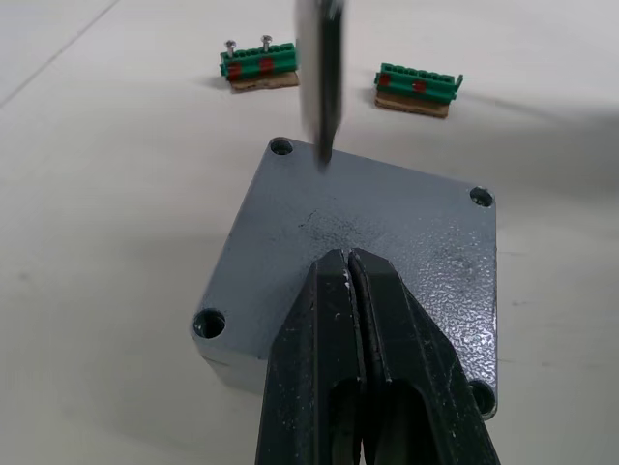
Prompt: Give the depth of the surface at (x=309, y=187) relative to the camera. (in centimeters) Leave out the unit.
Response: 12.1

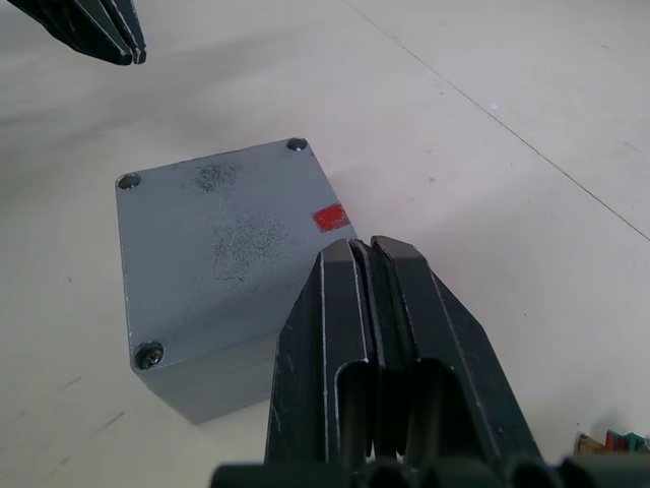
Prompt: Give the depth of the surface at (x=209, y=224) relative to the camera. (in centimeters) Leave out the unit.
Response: 12.6

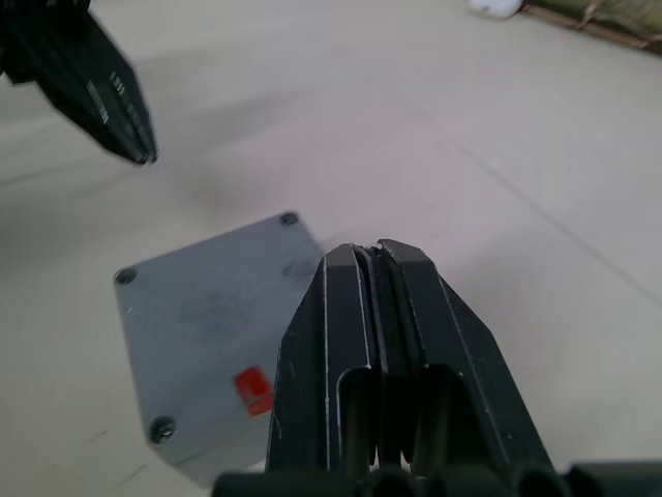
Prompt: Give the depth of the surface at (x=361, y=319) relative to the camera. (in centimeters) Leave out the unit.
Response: 6.5

